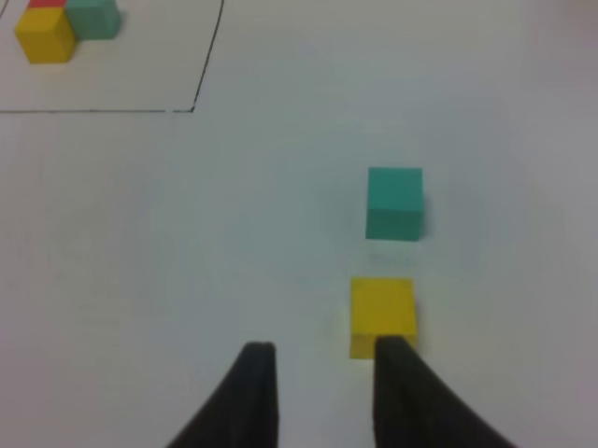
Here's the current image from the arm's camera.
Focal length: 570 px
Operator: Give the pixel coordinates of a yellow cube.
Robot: (383, 313)
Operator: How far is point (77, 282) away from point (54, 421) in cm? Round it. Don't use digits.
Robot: ten centimetres
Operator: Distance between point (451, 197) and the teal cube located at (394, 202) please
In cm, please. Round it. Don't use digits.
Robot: seven centimetres
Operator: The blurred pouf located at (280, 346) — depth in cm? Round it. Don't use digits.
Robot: blurred pouf not found
